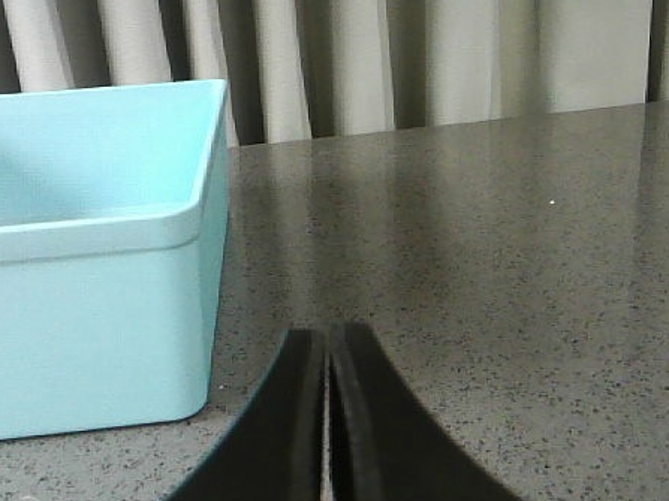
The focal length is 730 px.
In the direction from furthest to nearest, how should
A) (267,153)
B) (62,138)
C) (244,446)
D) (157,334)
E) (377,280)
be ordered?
(267,153)
(62,138)
(377,280)
(157,334)
(244,446)

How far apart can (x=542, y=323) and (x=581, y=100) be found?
479 mm

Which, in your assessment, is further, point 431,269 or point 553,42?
point 553,42

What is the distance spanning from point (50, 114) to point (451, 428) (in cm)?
40.4

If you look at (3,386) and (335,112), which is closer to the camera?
(3,386)

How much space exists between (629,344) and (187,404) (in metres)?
0.21

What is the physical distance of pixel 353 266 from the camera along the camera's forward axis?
47.4 cm

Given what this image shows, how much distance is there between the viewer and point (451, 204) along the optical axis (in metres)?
0.56

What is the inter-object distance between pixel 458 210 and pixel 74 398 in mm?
325

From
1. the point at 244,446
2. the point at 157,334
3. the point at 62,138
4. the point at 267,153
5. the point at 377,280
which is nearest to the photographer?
the point at 244,446

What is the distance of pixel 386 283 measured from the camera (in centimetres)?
44.8

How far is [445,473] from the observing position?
0.07 meters

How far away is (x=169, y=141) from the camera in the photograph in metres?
0.58

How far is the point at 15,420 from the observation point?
1.055ft

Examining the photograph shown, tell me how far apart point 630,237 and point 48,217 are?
1.430 feet

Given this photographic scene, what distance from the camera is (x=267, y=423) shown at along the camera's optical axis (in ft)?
0.28

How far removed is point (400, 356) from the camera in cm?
37.2

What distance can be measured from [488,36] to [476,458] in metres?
0.54

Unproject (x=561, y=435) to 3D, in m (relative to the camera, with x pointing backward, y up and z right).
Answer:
(-0.310, -0.076, 0.094)

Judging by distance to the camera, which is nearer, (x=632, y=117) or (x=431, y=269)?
(x=431, y=269)

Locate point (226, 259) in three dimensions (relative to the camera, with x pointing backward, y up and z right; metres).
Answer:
(-0.497, -0.006, -0.073)

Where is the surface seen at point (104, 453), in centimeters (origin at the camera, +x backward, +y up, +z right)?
(-32.0, -8.5, -9.7)

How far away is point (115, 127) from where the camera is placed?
573 mm
